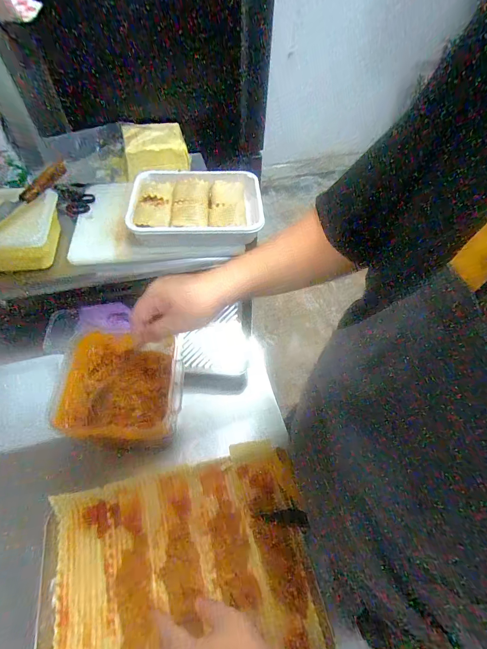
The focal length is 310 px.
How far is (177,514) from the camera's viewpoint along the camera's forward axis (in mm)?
525

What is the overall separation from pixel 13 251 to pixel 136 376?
1.087 ft

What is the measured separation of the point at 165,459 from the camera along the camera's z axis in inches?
22.78

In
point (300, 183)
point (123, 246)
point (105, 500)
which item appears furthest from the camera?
point (300, 183)

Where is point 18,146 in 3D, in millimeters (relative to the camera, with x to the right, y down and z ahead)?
(-541, -428, 750)

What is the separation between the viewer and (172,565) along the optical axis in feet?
1.583

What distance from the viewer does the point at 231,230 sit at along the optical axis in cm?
66.2

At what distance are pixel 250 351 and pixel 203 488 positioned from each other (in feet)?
0.961

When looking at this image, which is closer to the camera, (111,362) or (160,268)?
(111,362)

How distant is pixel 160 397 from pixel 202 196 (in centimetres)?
43.9

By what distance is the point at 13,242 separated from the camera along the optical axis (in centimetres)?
56.9

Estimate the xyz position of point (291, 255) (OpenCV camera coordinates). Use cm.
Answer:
(6.1, -8.8, 39.6)

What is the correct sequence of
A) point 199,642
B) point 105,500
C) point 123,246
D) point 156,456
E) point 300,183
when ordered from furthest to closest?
1. point 300,183
2. point 123,246
3. point 156,456
4. point 105,500
5. point 199,642

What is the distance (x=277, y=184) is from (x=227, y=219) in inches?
59.19

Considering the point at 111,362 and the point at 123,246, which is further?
the point at 123,246

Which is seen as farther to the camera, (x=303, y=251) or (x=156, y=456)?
(x=156, y=456)

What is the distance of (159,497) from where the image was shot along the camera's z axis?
0.537 m

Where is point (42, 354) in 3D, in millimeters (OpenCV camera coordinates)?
(-437, 65, 679)

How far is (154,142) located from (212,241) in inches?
12.59

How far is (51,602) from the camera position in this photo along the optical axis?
454mm

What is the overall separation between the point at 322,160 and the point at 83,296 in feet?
6.428

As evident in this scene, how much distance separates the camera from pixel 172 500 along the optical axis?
53.6 centimetres

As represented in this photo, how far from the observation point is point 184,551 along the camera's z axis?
49.4 cm
